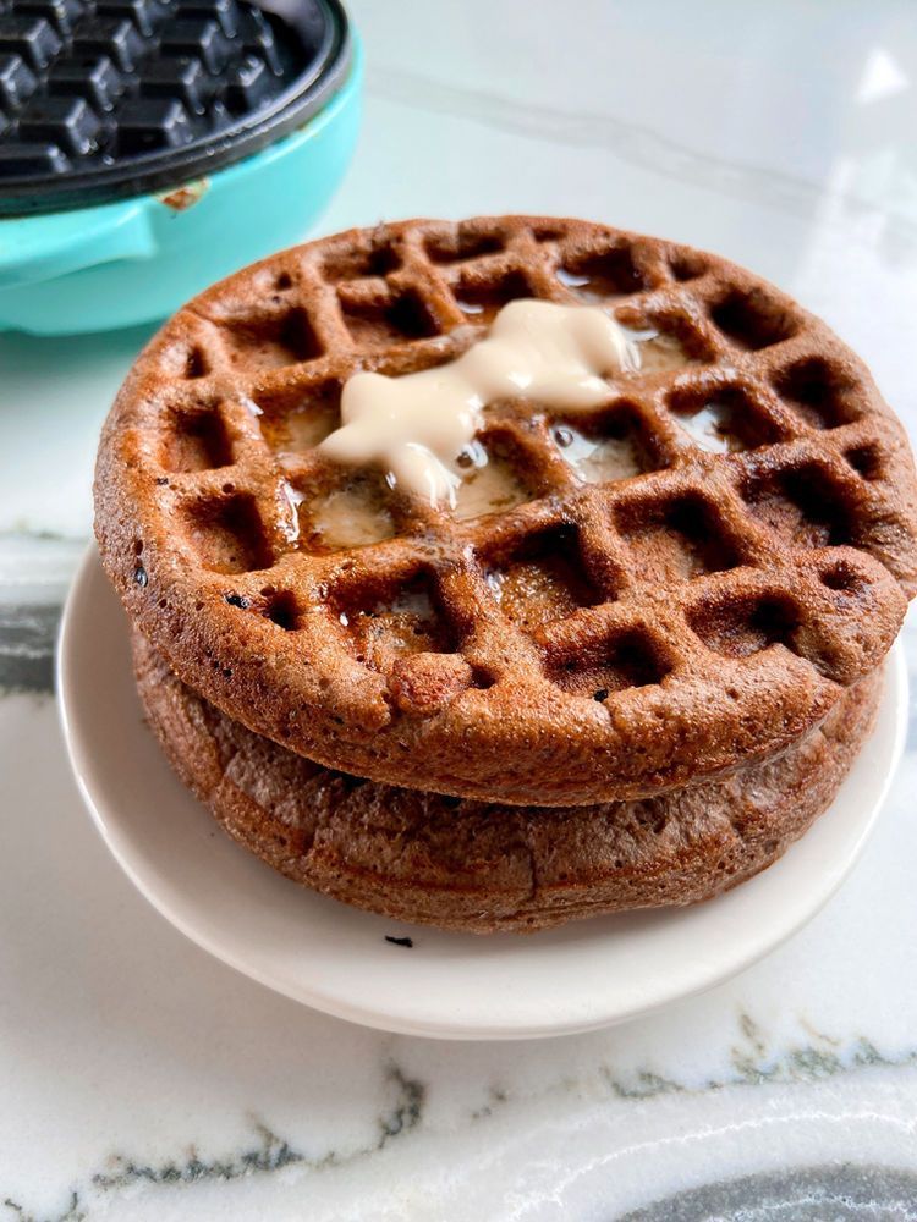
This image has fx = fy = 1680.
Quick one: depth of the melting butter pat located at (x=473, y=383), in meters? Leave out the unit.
0.235
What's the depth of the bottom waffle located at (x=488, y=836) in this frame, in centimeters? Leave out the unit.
21.0
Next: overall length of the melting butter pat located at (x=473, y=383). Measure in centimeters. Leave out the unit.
4.4
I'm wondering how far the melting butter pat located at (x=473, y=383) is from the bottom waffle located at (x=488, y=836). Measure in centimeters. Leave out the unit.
6.5
